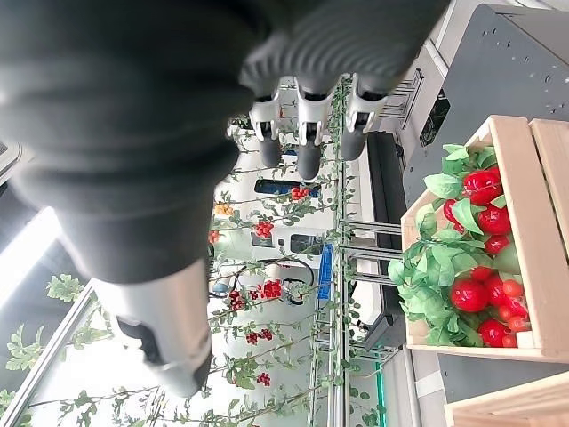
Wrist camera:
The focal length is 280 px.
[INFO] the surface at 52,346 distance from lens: 83.6 cm
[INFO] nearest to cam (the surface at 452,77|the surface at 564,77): the surface at 564,77
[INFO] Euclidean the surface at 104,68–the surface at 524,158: 39.4 cm
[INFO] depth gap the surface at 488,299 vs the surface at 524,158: 6.6 cm
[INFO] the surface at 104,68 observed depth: 4.1 cm
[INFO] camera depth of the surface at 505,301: 34.3 cm
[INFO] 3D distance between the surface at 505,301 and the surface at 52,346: 108.8 cm
